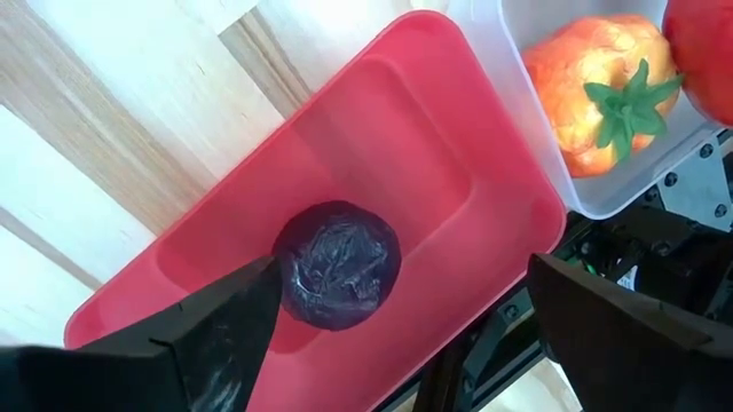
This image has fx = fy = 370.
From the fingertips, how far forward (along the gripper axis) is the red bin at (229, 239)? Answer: around 8.6 centimetres
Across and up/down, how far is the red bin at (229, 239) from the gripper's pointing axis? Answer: left 8.7 centimetres / down 3.1 centimetres
